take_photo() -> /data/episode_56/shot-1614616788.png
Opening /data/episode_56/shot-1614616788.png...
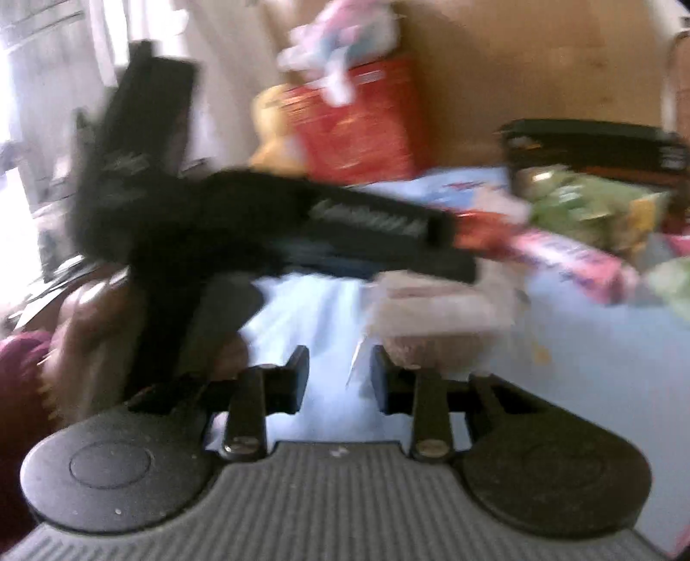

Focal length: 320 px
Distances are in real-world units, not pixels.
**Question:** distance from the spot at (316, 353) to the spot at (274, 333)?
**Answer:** 49 millimetres.

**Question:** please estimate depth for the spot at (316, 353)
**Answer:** 214 millimetres.

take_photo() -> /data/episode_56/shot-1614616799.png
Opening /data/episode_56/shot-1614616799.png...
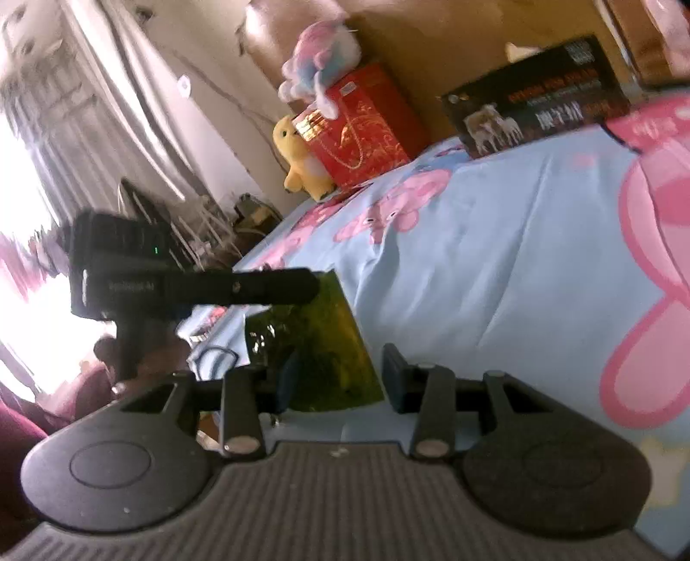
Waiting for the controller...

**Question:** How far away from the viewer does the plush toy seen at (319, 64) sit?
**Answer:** 464 millimetres.

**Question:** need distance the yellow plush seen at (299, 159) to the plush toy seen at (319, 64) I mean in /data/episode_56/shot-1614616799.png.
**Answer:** 262 millimetres.

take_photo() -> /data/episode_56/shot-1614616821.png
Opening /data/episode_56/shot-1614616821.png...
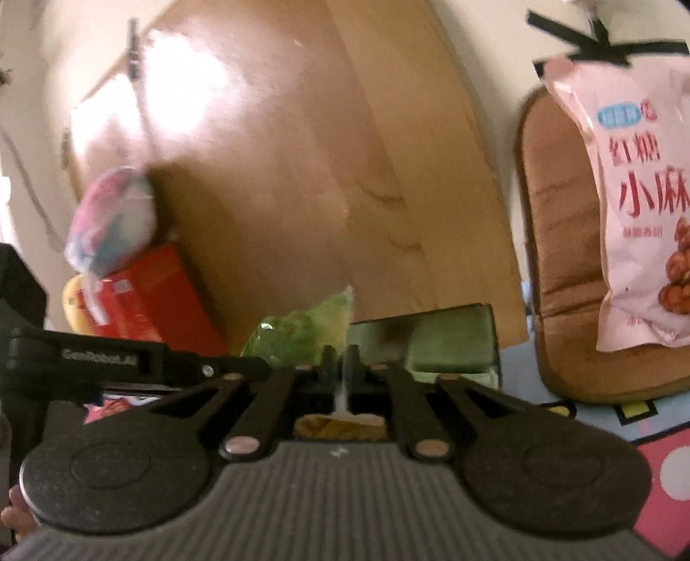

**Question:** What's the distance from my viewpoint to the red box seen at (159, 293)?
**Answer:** 386 millimetres.

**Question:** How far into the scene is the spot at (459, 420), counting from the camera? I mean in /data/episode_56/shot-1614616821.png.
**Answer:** 66 millimetres.

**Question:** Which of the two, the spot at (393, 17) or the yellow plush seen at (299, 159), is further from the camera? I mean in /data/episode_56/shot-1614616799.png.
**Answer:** The yellow plush seen at (299, 159).

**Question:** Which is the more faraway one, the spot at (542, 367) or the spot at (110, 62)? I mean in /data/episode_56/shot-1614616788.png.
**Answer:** The spot at (110, 62).

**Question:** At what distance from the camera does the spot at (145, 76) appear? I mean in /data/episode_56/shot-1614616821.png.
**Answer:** 340 millimetres.

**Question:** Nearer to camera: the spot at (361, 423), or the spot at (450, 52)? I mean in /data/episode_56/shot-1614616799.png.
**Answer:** The spot at (361, 423).

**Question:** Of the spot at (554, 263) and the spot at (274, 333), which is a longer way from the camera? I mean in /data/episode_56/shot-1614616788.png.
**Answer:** The spot at (274, 333).

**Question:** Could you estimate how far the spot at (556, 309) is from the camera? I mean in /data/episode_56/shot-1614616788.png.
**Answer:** 170 millimetres.

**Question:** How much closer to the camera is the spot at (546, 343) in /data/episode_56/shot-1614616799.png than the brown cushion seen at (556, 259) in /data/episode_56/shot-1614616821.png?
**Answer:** 148 millimetres.

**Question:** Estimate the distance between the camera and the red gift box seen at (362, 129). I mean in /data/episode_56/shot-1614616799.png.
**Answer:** 546 millimetres.

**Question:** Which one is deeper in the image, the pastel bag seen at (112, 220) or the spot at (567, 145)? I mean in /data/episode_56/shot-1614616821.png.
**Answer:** The pastel bag seen at (112, 220).

